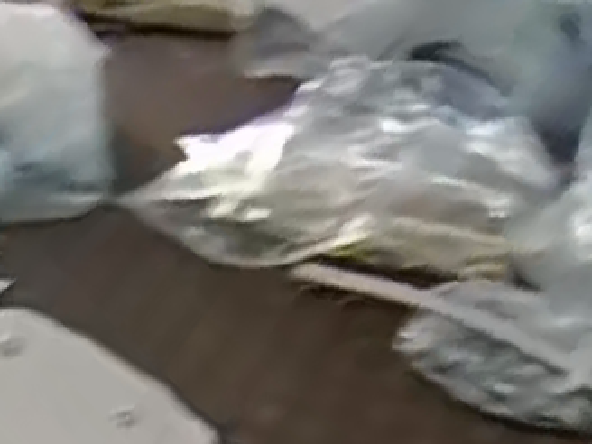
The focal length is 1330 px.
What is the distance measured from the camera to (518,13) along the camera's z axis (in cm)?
106.4

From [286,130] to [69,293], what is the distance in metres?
0.207

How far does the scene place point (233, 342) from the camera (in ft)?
2.822

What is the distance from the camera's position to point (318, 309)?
2.975ft

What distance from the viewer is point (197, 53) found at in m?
1.231

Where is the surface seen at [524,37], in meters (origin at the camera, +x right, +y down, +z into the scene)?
(0.182, -0.148, 1.082)

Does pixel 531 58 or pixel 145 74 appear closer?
pixel 531 58

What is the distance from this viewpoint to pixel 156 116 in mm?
1248

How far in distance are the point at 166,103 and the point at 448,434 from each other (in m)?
0.546

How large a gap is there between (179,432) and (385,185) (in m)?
0.275

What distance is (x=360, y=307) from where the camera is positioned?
0.904 m

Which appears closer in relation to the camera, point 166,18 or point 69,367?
point 69,367

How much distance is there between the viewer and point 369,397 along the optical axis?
2.739ft

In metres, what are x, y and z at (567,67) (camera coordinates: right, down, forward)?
(0.214, -0.122, 1.070)

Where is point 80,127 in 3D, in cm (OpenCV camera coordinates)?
(-17.2, -7.6, 105.4)

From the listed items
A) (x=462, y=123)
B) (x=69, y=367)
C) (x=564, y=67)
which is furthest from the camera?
(x=564, y=67)

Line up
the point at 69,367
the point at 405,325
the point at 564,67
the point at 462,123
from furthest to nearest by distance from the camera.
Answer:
1. the point at 564,67
2. the point at 462,123
3. the point at 405,325
4. the point at 69,367

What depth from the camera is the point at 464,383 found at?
82.9 centimetres

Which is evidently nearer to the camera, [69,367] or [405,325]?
[69,367]

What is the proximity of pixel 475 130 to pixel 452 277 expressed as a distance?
105mm

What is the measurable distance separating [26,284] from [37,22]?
0.244m

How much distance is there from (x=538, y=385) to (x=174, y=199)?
322 millimetres

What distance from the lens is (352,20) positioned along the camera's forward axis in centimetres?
134.2
